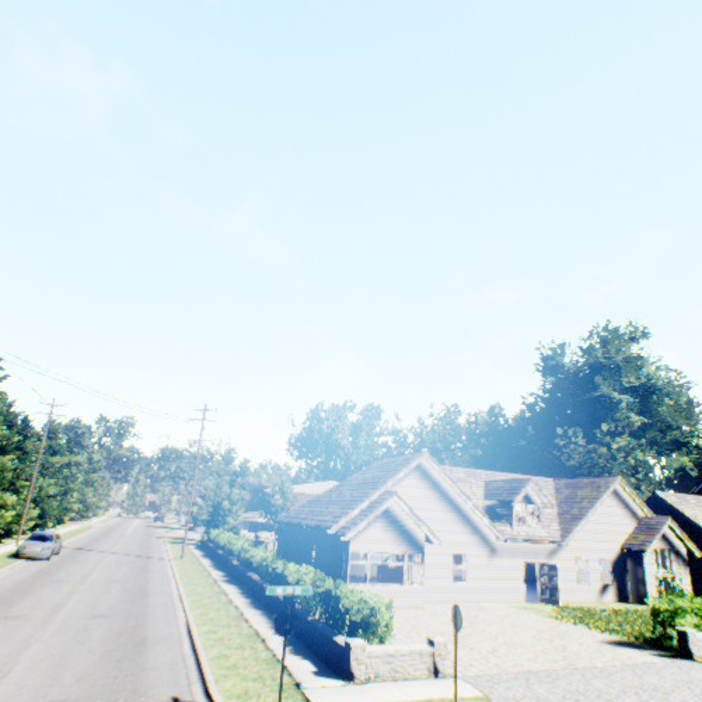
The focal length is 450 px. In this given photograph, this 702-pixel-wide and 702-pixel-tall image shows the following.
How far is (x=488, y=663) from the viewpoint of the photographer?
1331cm

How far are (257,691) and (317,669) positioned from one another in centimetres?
227

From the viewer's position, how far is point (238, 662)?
11.5m

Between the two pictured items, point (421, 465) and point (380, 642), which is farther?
point (421, 465)

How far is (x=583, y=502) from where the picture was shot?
1149 inches

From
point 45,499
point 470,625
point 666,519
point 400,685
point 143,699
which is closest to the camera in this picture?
point 143,699

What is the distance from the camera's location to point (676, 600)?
16773 millimetres

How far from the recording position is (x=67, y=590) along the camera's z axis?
19351 mm

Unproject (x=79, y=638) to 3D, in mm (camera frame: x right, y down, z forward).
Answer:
(-8247, 8768, 12836)

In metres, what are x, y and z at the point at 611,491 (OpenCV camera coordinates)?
(17.47, 9.59, 29.89)

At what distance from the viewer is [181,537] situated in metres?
53.9

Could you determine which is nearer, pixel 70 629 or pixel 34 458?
pixel 70 629

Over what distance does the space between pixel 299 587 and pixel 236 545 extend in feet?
75.2

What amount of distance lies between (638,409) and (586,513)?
5500 cm

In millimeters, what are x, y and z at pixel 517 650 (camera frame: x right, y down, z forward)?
(5757, 10449, 14936)

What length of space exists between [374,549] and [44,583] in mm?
16012

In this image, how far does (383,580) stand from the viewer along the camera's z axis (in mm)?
26204

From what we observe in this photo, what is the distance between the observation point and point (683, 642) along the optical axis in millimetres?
15572

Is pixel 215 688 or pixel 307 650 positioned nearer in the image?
pixel 215 688

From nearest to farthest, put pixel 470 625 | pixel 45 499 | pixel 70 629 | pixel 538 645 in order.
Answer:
pixel 70 629, pixel 538 645, pixel 470 625, pixel 45 499

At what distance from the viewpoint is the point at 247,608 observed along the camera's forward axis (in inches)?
704

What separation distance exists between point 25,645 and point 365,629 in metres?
9.57

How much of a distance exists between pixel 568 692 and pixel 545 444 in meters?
59.7
